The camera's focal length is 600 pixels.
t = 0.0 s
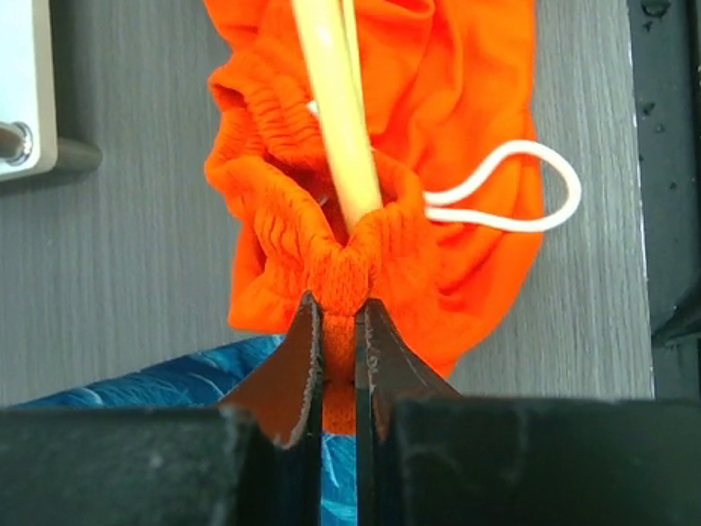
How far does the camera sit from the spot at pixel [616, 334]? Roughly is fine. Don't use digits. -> thirty-four centimetres
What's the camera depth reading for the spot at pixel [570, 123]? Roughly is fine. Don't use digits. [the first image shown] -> thirty-five centimetres
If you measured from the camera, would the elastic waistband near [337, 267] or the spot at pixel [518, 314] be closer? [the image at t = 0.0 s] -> the elastic waistband near [337, 267]
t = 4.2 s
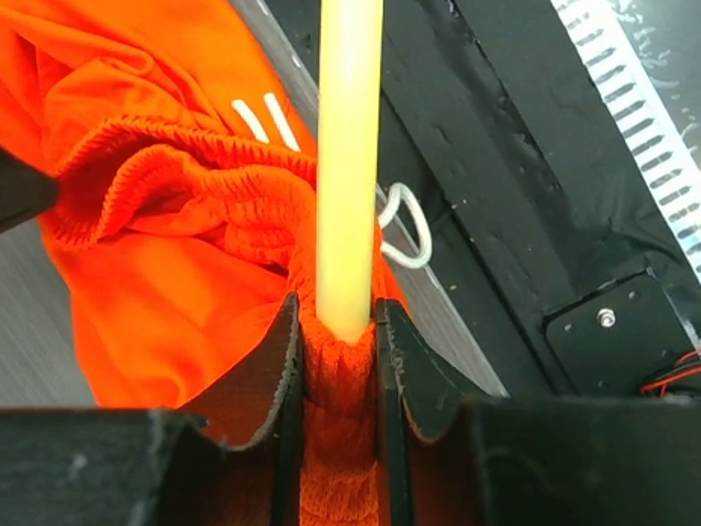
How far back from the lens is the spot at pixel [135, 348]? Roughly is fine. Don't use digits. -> thirty-four centimetres
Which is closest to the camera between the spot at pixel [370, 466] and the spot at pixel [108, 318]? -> the spot at pixel [370, 466]
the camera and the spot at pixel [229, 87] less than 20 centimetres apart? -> no
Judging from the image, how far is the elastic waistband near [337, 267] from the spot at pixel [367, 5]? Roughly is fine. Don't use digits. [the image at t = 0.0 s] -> twenty-two centimetres
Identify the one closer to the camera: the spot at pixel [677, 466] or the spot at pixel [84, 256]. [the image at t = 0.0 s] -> the spot at pixel [677, 466]
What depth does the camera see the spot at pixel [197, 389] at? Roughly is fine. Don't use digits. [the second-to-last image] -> thirty-two centimetres
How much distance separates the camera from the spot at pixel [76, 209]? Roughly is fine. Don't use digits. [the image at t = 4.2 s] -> thirty-one centimetres
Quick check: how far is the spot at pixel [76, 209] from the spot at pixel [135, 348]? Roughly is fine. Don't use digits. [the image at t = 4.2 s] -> eight centimetres
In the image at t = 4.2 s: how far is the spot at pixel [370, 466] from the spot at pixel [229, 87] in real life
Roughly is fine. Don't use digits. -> twenty-five centimetres
